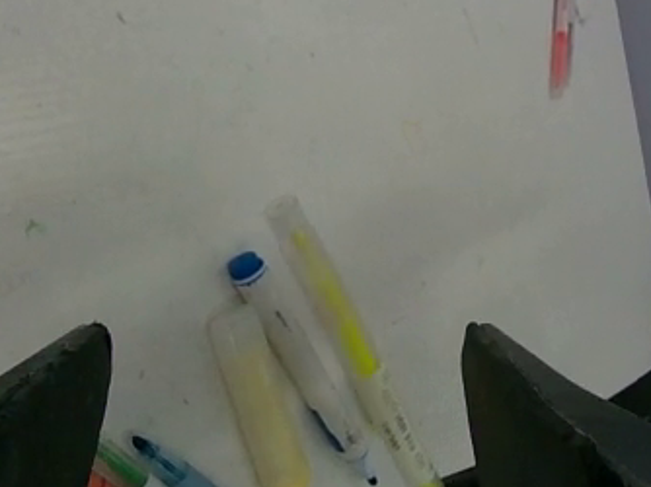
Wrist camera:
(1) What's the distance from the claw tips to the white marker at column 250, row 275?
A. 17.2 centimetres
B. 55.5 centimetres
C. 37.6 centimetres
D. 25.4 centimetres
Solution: A
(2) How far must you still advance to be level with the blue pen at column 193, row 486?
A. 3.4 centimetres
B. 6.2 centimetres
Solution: A
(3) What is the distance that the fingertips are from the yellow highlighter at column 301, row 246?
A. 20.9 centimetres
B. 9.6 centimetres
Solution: A
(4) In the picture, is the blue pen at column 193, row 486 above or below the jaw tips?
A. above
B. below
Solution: B
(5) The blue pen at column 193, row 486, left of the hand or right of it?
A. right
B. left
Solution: B
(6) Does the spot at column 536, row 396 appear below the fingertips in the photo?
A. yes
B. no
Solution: A
